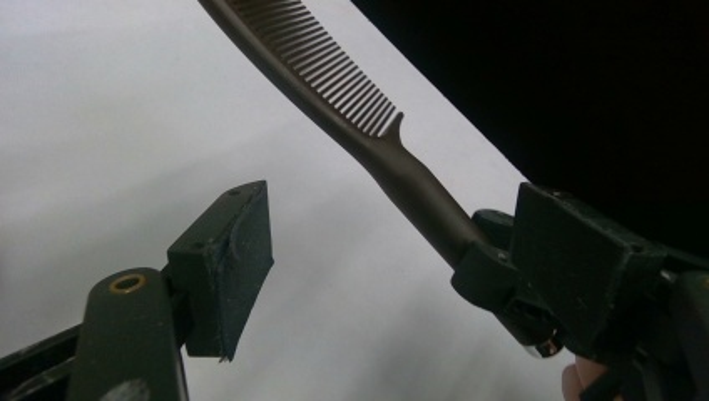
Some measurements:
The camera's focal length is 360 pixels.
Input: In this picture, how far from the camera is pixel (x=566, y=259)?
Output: About 8.0 cm from the camera.
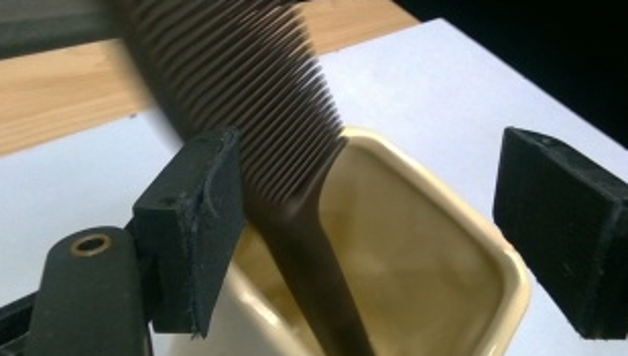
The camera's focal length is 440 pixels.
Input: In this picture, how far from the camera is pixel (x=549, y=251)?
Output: About 8.4 cm from the camera.
